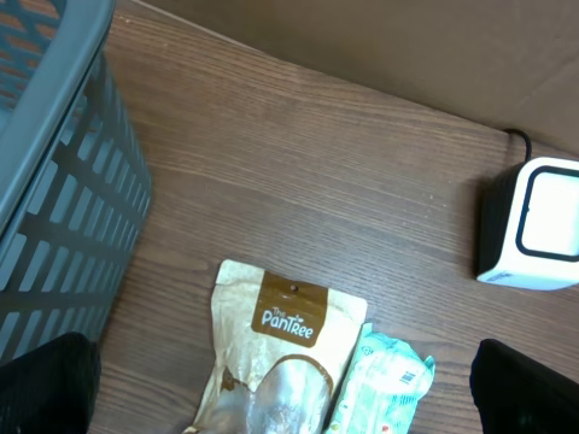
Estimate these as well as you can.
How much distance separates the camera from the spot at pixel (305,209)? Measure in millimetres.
427 mm
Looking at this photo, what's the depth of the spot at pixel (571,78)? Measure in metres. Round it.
0.37 m
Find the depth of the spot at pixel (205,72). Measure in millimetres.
454 mm
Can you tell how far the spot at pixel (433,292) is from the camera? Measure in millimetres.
417 mm
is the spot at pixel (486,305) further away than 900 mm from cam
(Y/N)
N
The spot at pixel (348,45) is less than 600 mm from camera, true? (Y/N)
Y
